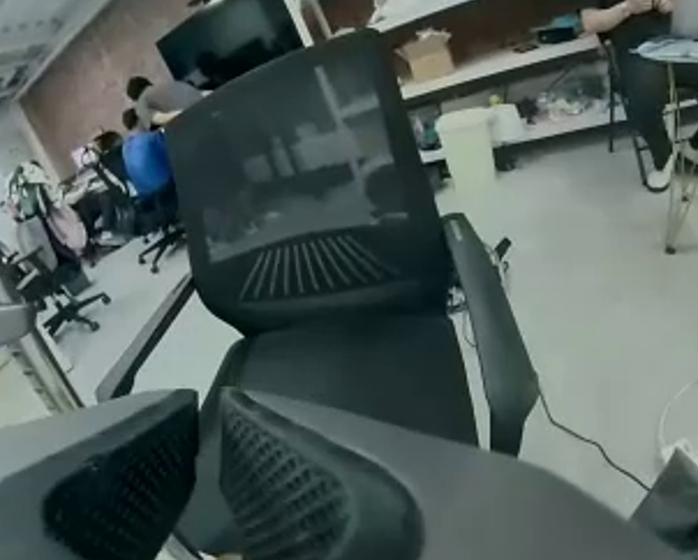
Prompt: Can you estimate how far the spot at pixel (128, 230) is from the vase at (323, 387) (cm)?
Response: not in view

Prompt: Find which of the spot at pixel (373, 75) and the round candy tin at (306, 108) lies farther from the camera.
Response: round candy tin not visible

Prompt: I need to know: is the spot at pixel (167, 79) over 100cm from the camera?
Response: yes

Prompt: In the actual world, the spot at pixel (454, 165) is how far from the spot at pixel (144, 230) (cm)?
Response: 227cm

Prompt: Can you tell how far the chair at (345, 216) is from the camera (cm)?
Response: 64cm

